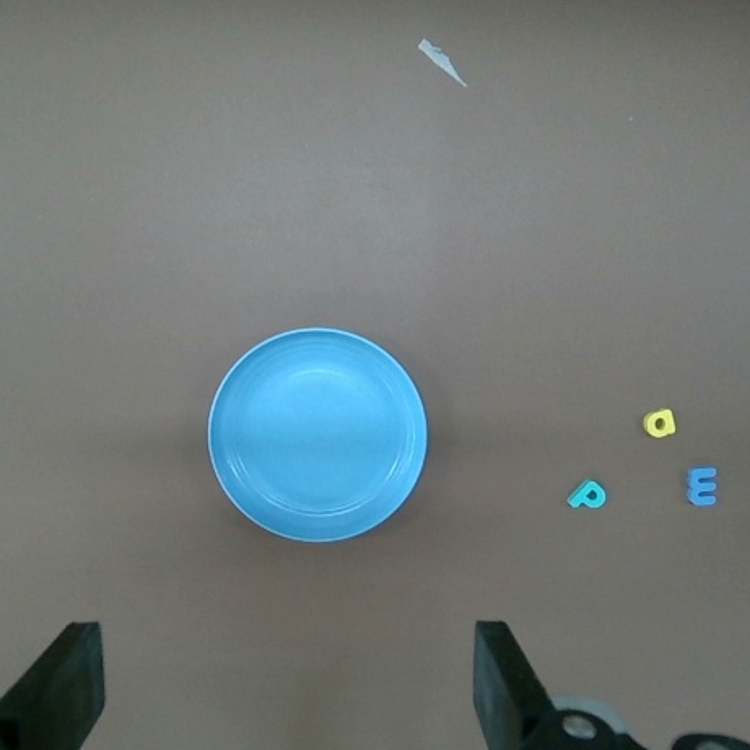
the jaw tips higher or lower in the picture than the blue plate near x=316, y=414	lower
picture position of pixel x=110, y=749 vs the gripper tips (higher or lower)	lower
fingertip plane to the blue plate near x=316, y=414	0.425 m
